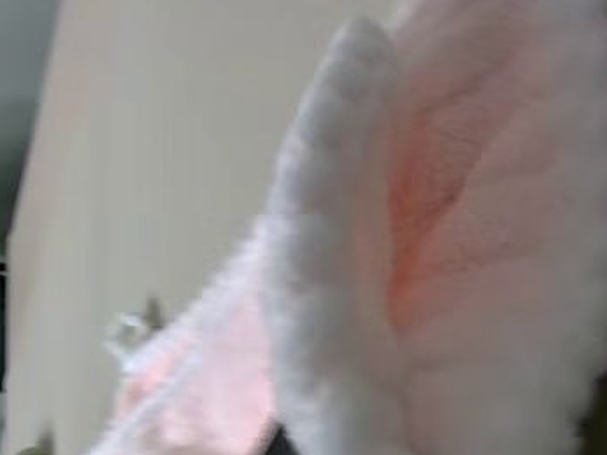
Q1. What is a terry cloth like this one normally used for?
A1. Drying or wiping things

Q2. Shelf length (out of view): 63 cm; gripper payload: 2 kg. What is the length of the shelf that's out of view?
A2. The shelf is 63 cm long.

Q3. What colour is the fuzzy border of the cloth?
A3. White

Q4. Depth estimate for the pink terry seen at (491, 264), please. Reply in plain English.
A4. Seen from the camera, the pink terry seen at (491, 264) lies at a depth of 3.2 inches.

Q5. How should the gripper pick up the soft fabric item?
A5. Pinch a fold gently and lift

